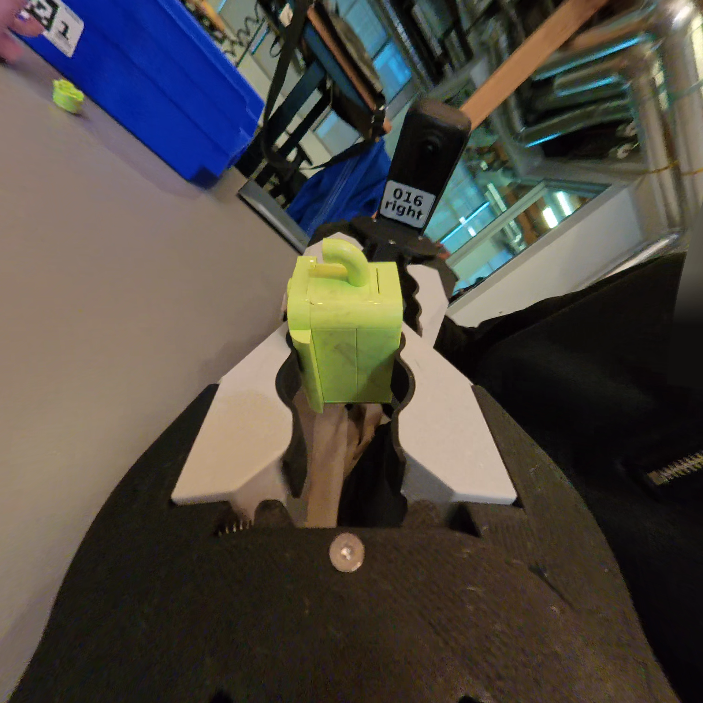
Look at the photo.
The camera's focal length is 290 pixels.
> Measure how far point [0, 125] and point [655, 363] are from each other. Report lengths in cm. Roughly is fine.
42
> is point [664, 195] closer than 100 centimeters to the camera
No.
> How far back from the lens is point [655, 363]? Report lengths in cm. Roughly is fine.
18
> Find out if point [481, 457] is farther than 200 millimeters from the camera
No.
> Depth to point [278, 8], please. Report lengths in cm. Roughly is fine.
132
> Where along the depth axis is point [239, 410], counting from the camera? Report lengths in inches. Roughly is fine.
3
